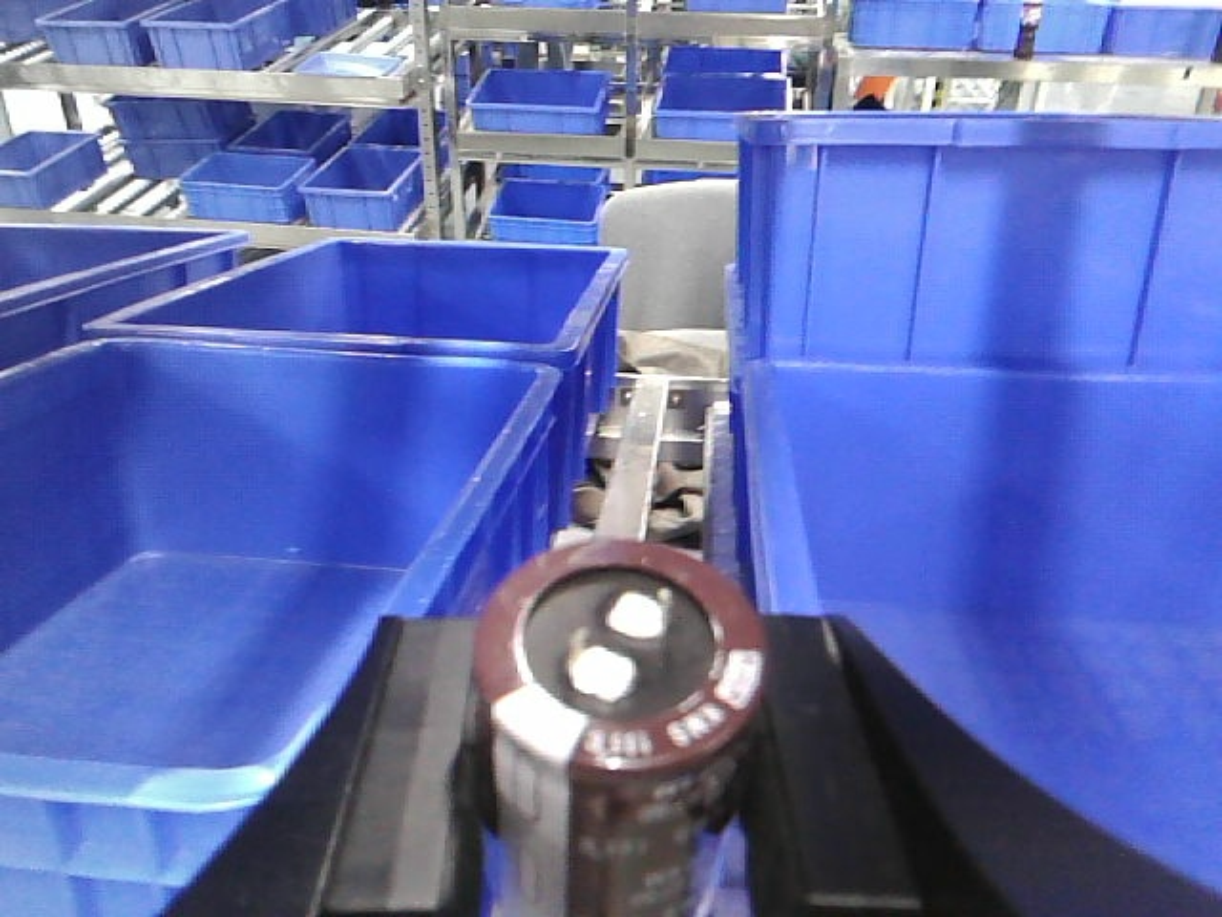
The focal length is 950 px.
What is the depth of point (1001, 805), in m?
0.075
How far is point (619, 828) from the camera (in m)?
0.086
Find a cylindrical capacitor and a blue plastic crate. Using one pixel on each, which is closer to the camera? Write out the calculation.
Cylindrical capacitor: pixel (617, 648), depth ≈ 9.4 cm
Blue plastic crate: pixel (44, 163), depth ≈ 235.4 cm
Depths: 9.4 < 235.4
Closer: cylindrical capacitor
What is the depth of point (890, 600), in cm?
59.3
